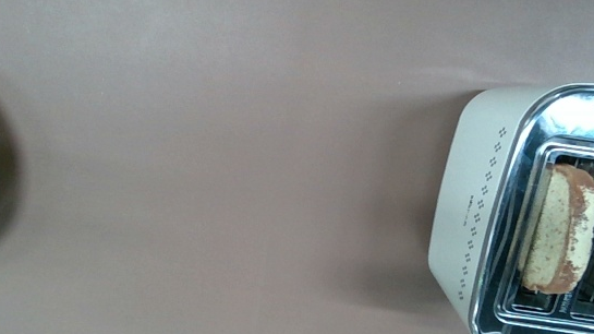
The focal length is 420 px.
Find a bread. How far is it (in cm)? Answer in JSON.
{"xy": [557, 261], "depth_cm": 32.9}
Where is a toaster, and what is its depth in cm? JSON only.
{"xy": [516, 131], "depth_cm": 34.0}
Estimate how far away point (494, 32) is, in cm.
47.4
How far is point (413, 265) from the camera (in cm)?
55.2
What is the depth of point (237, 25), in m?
0.492
